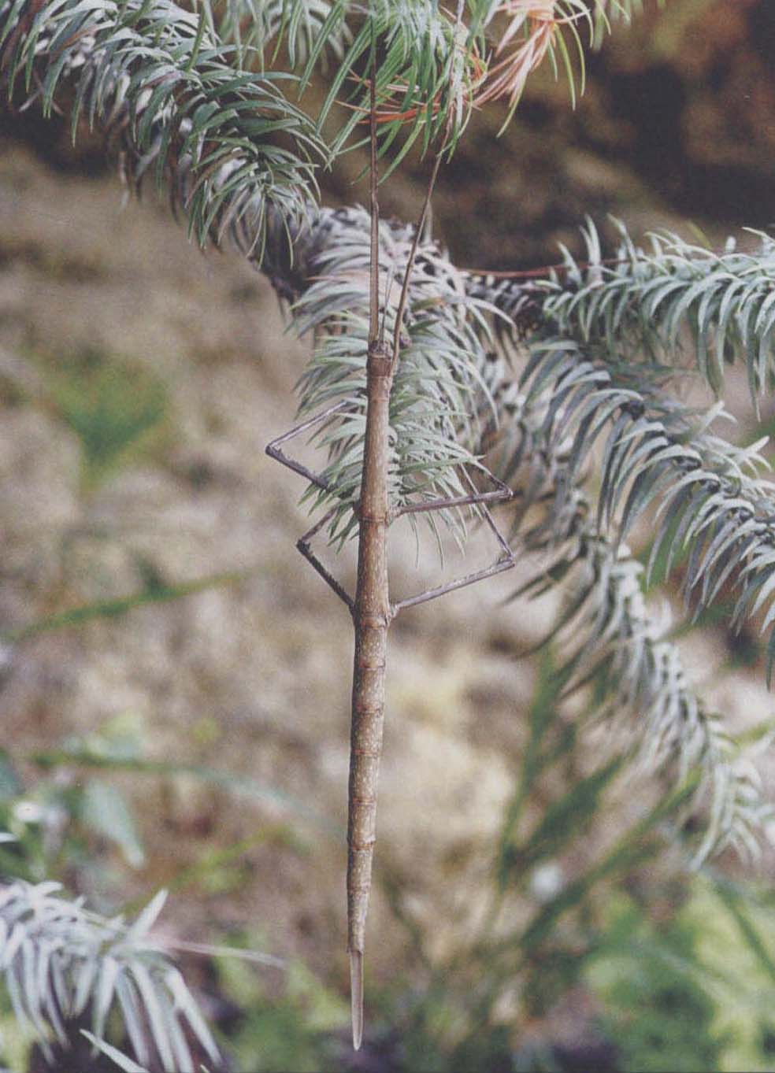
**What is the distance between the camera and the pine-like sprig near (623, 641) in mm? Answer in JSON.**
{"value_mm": 304}

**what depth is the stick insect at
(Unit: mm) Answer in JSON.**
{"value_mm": 269}

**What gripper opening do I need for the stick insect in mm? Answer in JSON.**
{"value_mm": 42}

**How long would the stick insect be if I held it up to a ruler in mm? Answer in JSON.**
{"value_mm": 196}

